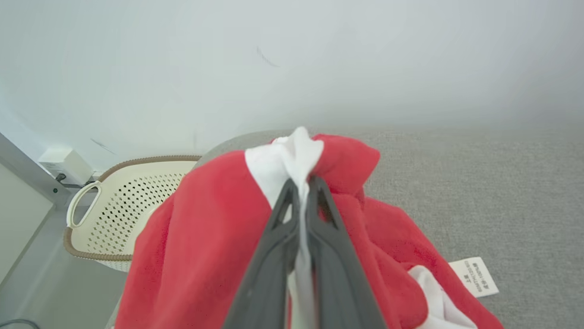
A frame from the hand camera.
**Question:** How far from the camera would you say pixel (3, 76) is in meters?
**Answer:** 0.482 m

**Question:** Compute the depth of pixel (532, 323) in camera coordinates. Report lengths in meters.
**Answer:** 0.150 m

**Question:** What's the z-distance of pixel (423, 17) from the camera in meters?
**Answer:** 0.302 m

